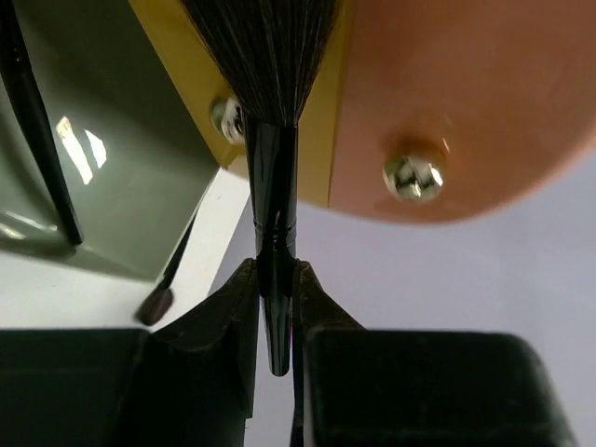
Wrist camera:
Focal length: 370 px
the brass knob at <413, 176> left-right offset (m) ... right: 0.050
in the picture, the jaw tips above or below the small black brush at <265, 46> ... below
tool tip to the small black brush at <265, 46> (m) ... 0.091
